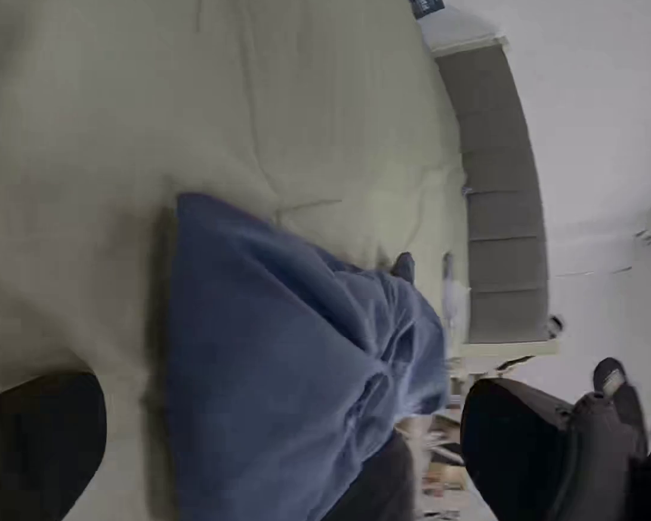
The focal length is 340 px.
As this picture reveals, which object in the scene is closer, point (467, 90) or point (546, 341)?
point (546, 341)

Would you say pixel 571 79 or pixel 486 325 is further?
pixel 571 79

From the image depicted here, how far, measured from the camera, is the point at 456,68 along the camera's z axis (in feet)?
3.719

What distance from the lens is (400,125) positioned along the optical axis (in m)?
0.437

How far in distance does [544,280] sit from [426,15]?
3.421 feet

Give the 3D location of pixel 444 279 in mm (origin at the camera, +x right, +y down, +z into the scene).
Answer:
(269, 45, 739)

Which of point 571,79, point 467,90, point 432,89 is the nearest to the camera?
point 432,89

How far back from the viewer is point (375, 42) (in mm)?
370

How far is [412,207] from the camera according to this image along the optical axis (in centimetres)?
46.6

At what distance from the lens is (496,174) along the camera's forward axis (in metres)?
1.022

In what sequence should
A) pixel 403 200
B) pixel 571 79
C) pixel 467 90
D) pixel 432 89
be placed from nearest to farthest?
pixel 403 200
pixel 432 89
pixel 467 90
pixel 571 79

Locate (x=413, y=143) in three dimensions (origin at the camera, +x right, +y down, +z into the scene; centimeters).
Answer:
(14.1, -18.0, 49.9)

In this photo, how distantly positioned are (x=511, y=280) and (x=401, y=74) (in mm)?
756

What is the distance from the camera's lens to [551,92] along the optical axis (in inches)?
55.11

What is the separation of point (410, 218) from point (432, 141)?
0.323 meters

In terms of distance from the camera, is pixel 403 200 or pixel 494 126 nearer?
pixel 403 200

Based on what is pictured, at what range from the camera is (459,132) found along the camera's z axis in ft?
3.566

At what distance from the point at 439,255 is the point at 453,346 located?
0.356 m

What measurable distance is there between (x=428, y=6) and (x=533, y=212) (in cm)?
83.9

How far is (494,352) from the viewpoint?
976mm

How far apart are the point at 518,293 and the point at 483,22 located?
1044 millimetres

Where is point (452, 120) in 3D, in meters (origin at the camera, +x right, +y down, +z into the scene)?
(0.436, -0.454, 1.022)

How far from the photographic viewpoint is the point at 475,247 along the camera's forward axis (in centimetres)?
101.8
